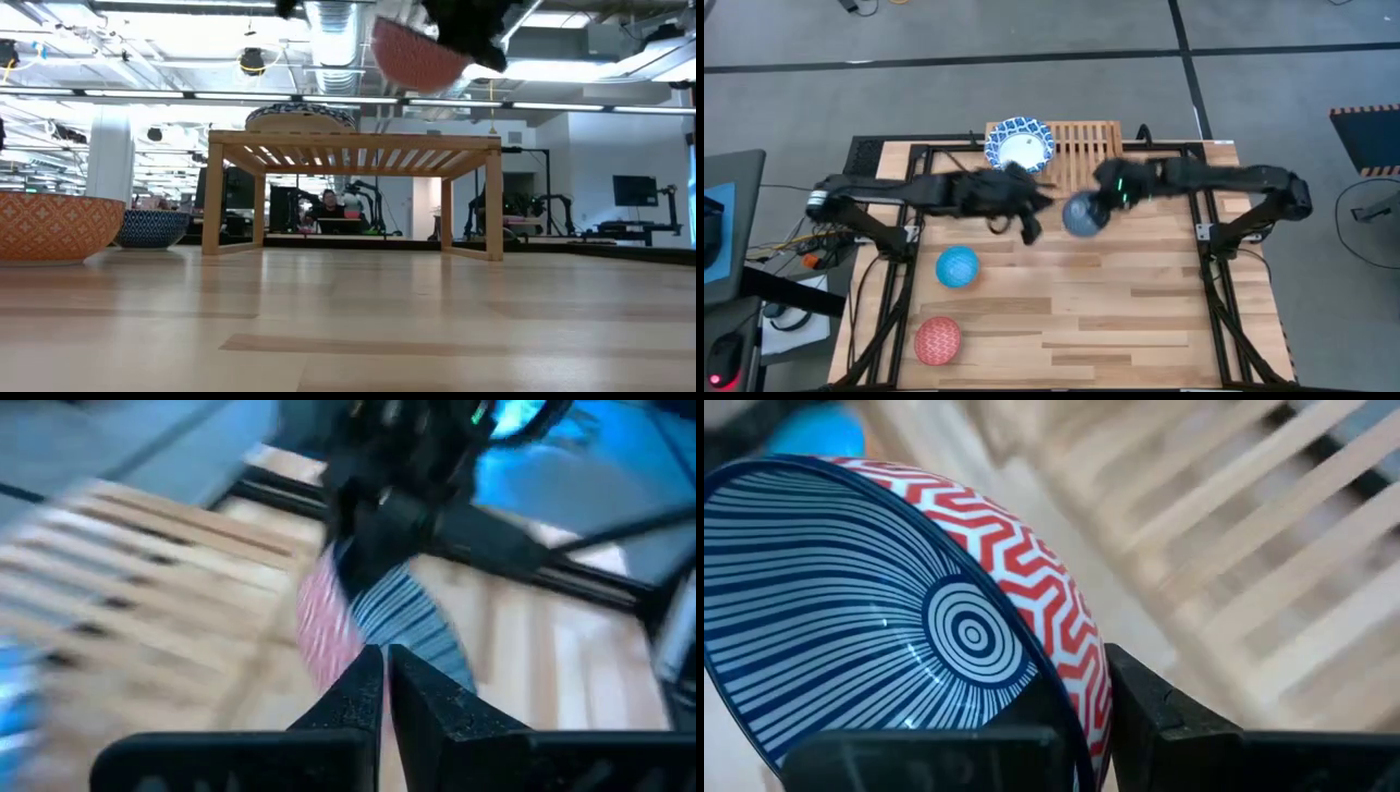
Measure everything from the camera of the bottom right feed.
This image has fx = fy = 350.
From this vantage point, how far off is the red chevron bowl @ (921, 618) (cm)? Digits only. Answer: 13.6
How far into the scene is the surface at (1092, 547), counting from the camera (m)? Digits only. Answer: 0.364
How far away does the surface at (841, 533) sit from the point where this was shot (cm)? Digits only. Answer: 11.4
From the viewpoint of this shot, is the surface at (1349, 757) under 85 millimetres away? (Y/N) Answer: Y.
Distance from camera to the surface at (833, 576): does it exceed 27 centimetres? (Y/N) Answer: N.
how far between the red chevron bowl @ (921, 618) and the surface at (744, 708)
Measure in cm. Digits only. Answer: 7.1
